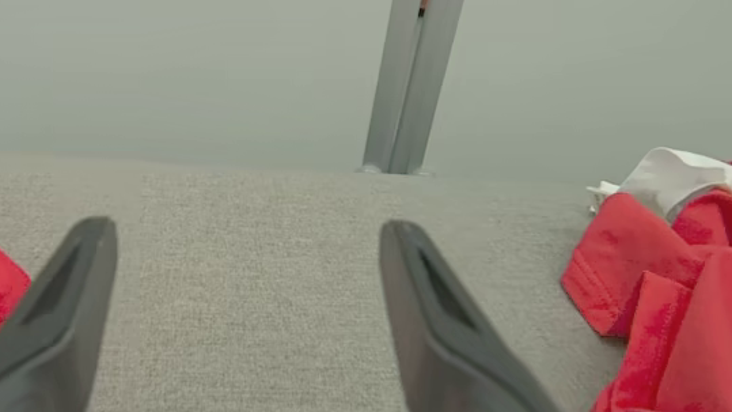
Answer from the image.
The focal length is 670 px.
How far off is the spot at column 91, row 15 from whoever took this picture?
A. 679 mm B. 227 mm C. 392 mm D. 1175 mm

A

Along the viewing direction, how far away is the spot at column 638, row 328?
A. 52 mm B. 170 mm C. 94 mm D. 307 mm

D

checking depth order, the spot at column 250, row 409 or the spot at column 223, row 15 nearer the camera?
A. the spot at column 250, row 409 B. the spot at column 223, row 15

A

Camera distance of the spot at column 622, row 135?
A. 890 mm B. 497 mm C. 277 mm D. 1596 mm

A

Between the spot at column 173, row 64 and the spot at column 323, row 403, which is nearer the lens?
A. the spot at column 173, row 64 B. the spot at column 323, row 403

B

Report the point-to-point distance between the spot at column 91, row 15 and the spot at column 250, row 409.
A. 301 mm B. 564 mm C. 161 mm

B

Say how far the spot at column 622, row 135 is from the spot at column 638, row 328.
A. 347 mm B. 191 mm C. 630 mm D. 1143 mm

C

